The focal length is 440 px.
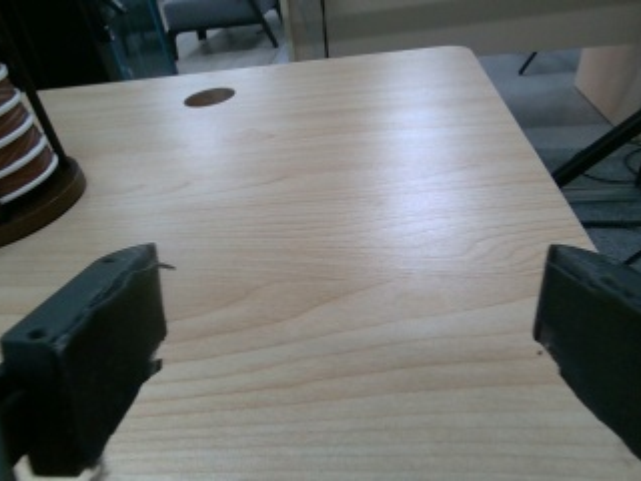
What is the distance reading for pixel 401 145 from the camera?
28.9cm

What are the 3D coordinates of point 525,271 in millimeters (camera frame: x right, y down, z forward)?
(87, 13, 185)

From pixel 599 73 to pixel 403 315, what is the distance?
198.6cm

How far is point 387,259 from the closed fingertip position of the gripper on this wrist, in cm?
9.2

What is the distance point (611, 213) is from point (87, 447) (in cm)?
143.2

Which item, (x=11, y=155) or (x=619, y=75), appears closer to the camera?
(x=11, y=155)

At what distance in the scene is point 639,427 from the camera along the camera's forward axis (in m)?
0.067

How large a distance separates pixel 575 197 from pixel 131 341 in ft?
4.790

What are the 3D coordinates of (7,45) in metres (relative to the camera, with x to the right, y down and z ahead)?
(-0.182, -0.114, 0.248)

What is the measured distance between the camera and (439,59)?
42.0cm

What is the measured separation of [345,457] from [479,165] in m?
0.187

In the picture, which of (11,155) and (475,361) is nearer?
(475,361)

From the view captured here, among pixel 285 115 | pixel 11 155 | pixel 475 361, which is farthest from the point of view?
pixel 285 115

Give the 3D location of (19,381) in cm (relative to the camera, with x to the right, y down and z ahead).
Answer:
(-4.3, 2.0, 6.1)

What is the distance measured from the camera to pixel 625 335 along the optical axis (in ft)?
0.227

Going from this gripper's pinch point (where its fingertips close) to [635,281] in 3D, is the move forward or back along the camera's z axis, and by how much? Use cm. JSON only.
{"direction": "back", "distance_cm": 3.8}

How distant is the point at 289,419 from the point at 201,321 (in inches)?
2.44

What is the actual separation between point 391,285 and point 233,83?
32.9 centimetres

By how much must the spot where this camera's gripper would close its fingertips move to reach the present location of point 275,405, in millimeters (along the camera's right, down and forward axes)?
(-22, 50, 36)

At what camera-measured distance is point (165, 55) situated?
6.560 ft

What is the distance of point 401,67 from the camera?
0.413 metres

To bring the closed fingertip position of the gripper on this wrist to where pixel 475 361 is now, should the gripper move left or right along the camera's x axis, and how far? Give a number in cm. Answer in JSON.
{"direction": "right", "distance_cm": 4.7}

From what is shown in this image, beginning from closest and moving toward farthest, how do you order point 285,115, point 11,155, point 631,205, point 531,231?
point 531,231, point 11,155, point 285,115, point 631,205

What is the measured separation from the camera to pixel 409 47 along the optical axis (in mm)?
1448

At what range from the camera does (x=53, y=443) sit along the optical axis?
0.208ft

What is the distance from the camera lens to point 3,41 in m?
0.246
